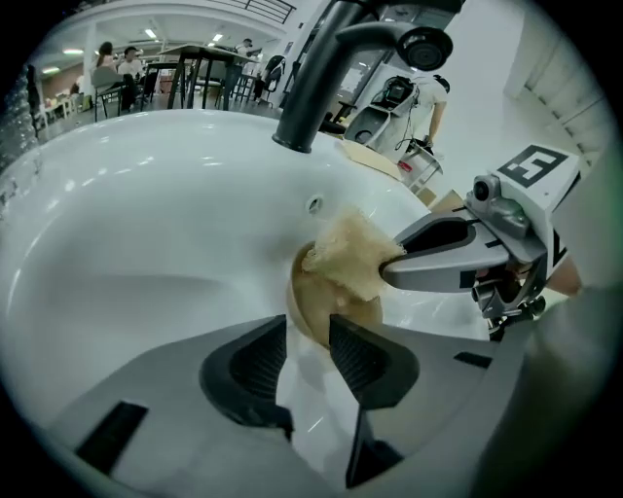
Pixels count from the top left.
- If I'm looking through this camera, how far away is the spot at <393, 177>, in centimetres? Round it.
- It's about 29 centimetres away.
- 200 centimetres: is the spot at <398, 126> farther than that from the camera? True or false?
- false
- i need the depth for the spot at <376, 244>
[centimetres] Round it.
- It's roughly 12 centimetres from the lens.
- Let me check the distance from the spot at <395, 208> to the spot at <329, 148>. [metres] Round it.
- roughly 0.15 metres
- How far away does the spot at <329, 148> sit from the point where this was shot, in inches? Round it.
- The spot at <329, 148> sits about 7 inches away.
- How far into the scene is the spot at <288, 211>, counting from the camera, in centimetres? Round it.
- Roughly 13 centimetres.
